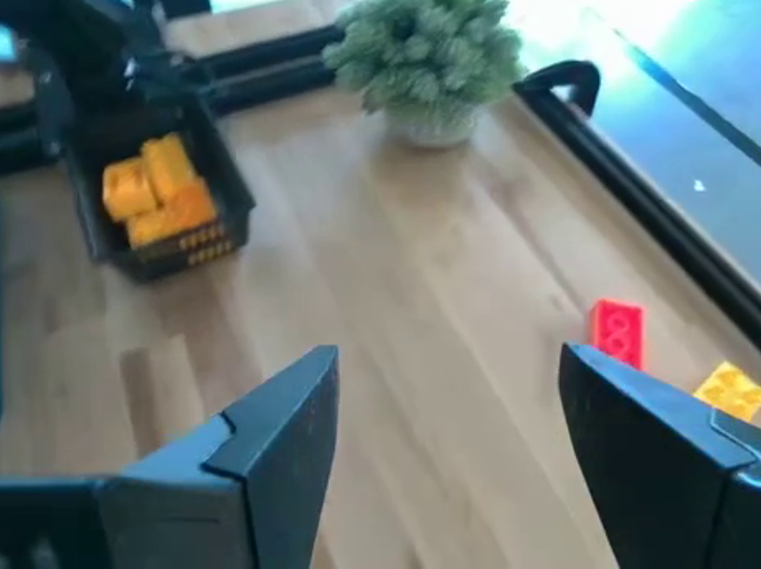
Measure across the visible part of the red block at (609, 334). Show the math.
Physical size ≈ 3.8 cm
Endpoints: (586, 334), (644, 334)
Size in pixels = 644 − 586 = 58 px
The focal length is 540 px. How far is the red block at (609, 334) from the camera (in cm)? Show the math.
Distance from the camera = focal length × physical size ÷ size in pixels = 540 × 3.8 ÷ 58 = 35.4 cm
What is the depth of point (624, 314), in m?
0.372
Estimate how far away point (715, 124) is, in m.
1.868
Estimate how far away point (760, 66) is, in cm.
207.4
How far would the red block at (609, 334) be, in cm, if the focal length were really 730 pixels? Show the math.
Distance from the camera = focal length × physical size ÷ size in pixels = 730 × 3.8 ÷ 58 = 47.8 cm
